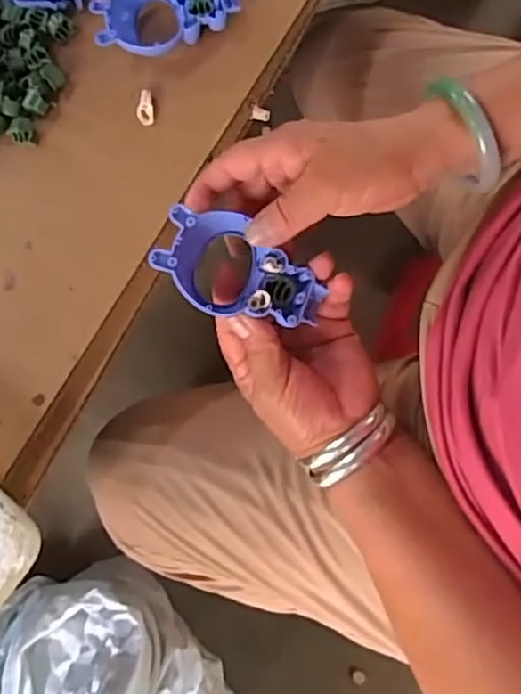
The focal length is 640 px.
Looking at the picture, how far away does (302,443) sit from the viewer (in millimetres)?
383

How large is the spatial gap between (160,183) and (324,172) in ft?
0.474

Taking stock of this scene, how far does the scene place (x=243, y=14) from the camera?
44.7 centimetres

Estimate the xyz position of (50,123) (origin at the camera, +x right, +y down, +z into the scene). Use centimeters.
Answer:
(-15.4, -16.6, 44.3)

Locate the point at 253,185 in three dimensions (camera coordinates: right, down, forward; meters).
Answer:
(-0.005, -0.100, 0.376)

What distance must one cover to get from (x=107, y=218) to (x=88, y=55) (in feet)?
0.444

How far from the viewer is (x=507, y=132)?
0.340m

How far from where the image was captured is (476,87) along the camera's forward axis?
342 mm

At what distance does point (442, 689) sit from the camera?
12.80 inches

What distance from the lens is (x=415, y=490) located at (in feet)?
1.198

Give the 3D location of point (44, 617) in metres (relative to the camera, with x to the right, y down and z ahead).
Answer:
(-0.198, 0.237, 0.609)

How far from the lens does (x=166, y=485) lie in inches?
18.23

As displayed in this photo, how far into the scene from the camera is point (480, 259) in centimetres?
35.6

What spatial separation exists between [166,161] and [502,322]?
24.5 centimetres

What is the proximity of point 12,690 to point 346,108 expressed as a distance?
25.56 inches

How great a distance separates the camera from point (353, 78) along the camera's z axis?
1.713 ft
